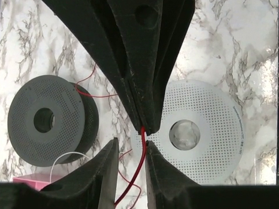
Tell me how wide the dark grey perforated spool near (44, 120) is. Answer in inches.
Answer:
8.1 in.
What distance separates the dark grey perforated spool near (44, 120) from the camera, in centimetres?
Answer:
52.6 cm.
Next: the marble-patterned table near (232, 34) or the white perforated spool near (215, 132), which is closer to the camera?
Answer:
The white perforated spool.
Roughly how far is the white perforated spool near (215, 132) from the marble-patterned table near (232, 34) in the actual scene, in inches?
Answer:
8.5 in.
